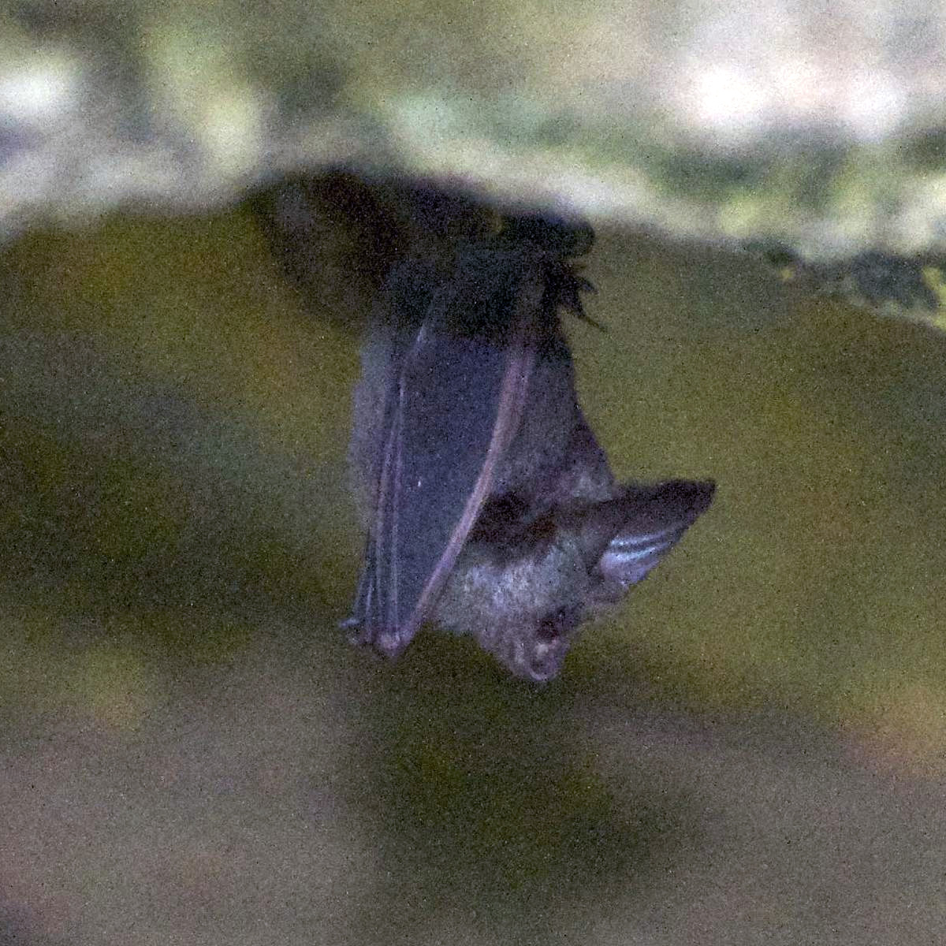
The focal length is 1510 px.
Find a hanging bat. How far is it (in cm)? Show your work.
Location: (492, 459)
Edge pixels: (473, 243), (519, 675)
Apparent size = sqrt((519 - 473)^2 + (675 - 243)^2) = 434 px
Physical size: about 6.0 cm
Distance = focal length * physical size / apparent size = 1510 * 6.0 / 434 = 20.9 cm
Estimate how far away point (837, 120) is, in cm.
13.3
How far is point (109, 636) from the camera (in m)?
0.256
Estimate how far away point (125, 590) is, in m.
0.253
